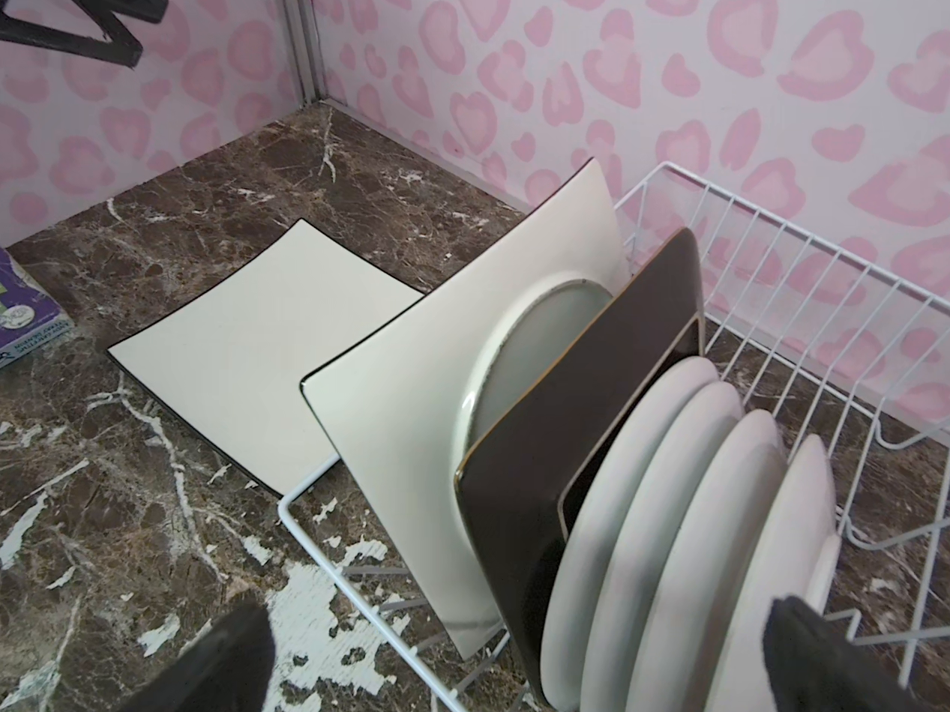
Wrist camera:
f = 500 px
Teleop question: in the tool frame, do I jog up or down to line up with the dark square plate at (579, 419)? down
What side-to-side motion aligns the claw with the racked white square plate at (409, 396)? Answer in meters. left by 0.043
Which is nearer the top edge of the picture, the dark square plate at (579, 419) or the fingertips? the dark square plate at (579, 419)
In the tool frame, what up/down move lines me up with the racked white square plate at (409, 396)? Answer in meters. down by 0.028
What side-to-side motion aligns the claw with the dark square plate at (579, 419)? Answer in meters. right by 0.029
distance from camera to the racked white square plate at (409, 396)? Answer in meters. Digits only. 0.213
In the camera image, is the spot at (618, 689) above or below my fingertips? below
